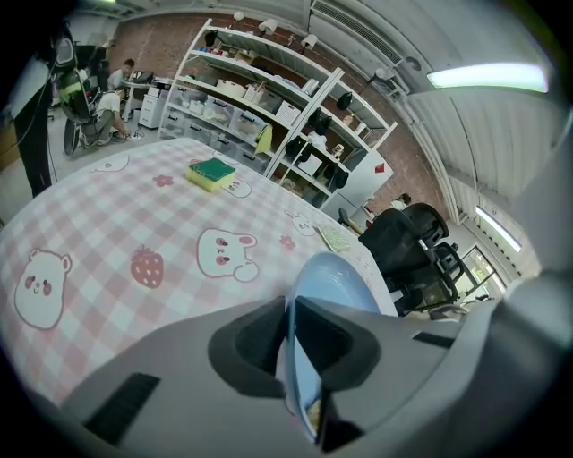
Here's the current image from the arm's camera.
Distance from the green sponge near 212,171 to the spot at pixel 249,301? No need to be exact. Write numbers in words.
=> Twenty-three centimetres.
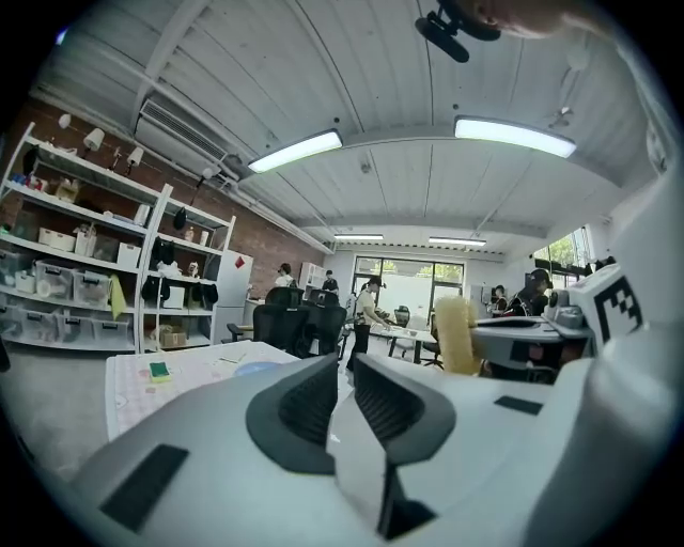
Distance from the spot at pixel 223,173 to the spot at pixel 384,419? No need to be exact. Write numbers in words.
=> Three hundred five centimetres.
